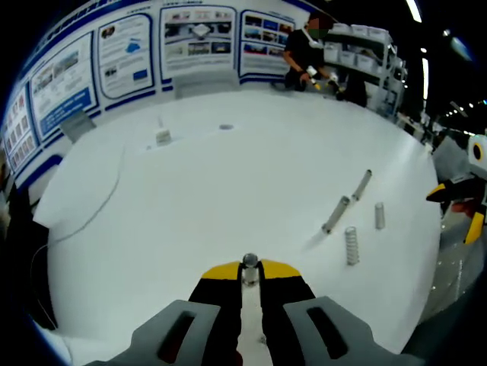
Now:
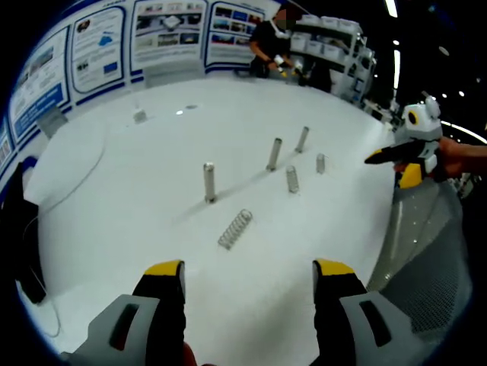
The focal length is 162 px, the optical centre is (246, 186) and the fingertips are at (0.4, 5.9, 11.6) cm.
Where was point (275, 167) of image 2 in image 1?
[332, 228]
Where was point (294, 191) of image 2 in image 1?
[353, 262]
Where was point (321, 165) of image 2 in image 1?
[380, 218]
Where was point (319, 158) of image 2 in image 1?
[377, 208]
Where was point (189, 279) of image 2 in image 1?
out of view
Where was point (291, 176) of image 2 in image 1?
[350, 243]
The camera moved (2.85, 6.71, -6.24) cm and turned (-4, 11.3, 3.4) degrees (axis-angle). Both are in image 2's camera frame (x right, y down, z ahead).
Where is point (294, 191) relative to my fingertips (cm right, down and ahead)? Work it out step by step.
Match in image 1: (353, 262)
Lens distortion: too large to triangulate
Depth by eye ≈ 24.2 cm
Right of the camera ≈ 7.4 cm
Down from the camera ≈ 0.7 cm
From the fingertips = (right, down, depth) − fingertips = (7.4, 0.7, 24.2) − (0.4, 5.9, 11.6) = (7.0, -5.2, 12.6) cm
Between the fingers? no
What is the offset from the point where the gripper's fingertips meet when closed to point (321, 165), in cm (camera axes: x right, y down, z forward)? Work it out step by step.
Match in image 1: (380, 218)
Lens distortion: too large to triangulate
Depth by eye ≈ 29.3 cm
Right of the camera ≈ 14.8 cm
Down from the camera ≈ -4.1 cm
From the fingertips = (right, down, depth) − fingertips = (14.8, -4.1, 29.3) − (0.4, 5.9, 11.6) = (14.4, -10.0, 17.7) cm
Between the fingers? no
